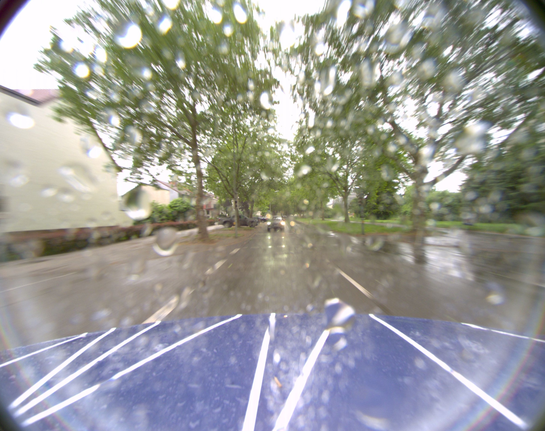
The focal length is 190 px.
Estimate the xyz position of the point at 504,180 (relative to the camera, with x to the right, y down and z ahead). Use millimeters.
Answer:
(25212, -4110, 20925)

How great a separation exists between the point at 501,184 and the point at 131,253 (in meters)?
34.0

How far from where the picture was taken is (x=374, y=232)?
49.8ft

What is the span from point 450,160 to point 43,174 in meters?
31.6

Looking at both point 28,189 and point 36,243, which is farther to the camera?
point 28,189

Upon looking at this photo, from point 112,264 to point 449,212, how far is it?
39761 millimetres

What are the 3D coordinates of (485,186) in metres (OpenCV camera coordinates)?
(24.74, -3.58, 22.35)

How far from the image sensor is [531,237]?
1080 centimetres

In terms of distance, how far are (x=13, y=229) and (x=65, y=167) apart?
5.82 meters

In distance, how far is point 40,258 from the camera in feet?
29.9

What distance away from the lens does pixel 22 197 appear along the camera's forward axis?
12619 millimetres

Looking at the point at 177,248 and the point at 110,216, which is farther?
the point at 110,216

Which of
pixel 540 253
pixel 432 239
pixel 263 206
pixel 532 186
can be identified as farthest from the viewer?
pixel 263 206

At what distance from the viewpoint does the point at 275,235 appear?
55.7ft

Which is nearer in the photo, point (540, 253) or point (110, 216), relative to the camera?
point (540, 253)

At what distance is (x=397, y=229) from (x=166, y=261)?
17486mm

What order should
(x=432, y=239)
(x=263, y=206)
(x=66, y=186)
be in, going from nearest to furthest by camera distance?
(x=432, y=239), (x=66, y=186), (x=263, y=206)

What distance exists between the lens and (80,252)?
10.6m

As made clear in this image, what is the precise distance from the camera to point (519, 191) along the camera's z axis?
775 inches

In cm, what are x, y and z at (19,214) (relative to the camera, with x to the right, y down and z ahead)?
(-1655, -22, 1247)

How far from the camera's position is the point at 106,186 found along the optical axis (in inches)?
768

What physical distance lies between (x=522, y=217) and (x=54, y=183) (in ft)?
140

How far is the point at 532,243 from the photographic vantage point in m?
9.43
